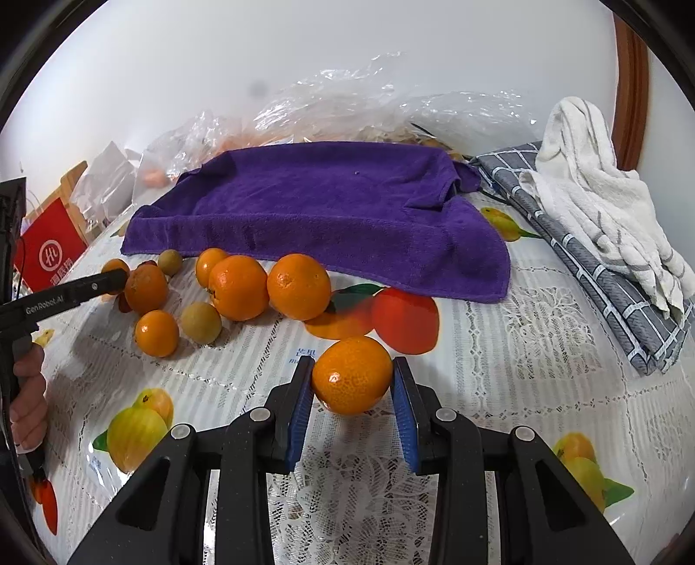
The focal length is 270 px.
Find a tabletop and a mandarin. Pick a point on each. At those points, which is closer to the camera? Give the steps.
Tabletop: at (542, 370), depth ≈ 12.7 cm
Mandarin: at (351, 376), depth ≈ 9.8 cm
Compare the depths: 9.8 < 12.7
Closer to the camera: mandarin
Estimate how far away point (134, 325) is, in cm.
16.5
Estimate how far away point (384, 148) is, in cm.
30.3
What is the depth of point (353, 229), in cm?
17.3
